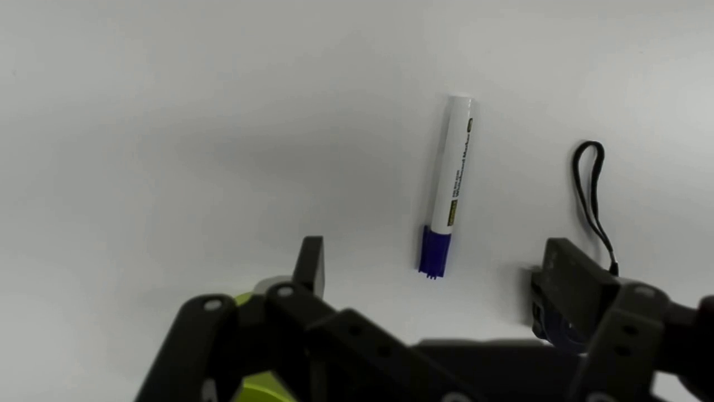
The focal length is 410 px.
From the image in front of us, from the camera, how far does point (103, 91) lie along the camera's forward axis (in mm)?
262

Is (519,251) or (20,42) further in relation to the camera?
(519,251)

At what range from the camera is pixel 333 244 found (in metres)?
0.306

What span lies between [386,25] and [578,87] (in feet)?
0.442

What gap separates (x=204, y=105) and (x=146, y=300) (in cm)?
15.9

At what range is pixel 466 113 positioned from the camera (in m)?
0.266

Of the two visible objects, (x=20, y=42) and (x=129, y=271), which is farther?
(x=129, y=271)

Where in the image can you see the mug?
[261,386]

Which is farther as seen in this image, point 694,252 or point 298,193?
point 694,252

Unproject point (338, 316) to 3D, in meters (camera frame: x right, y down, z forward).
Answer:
(-0.005, 0.027, 0.096)

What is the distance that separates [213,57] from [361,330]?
0.226 metres

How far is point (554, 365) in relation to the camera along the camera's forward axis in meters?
0.089

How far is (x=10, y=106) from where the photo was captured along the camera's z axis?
10.34 inches

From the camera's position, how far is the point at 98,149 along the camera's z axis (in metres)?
0.275

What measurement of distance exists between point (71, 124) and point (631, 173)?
0.388m

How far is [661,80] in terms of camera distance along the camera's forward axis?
0.275 m

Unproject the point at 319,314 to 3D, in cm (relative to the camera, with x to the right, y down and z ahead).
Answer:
(-1.0, 2.8, 10.2)

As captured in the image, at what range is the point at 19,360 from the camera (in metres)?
0.328
